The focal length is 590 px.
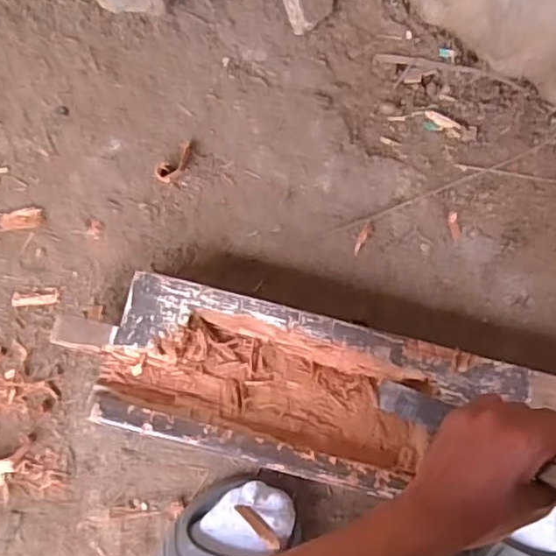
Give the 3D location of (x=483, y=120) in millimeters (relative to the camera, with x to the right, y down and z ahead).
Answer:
(212, -162, 604)

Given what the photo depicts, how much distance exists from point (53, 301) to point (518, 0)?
0.494 meters

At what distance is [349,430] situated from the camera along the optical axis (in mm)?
519

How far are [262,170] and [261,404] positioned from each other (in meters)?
0.224

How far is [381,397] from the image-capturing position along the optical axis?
0.518m

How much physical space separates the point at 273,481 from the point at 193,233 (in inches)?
9.67

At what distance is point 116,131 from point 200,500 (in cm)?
35.8

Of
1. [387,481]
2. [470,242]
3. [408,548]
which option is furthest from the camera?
[470,242]

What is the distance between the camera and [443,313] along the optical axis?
0.574m

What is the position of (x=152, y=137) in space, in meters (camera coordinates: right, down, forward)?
(-0.121, -0.137, 0.593)

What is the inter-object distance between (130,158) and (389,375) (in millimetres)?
321

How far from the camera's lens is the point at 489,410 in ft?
1.329

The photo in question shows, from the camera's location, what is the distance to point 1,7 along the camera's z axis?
1.965ft

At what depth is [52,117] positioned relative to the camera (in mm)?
596

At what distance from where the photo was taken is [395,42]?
24.02 inches

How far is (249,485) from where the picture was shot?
0.533 meters

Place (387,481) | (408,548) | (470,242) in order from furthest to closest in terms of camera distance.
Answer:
(470,242), (387,481), (408,548)

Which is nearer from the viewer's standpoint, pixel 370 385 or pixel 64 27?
pixel 370 385

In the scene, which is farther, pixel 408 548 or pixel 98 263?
pixel 98 263

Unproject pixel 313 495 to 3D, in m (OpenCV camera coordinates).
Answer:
(0.033, 0.204, 0.552)

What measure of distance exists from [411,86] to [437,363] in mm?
291

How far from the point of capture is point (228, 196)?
22.95 inches

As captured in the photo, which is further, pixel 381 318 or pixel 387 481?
pixel 381 318
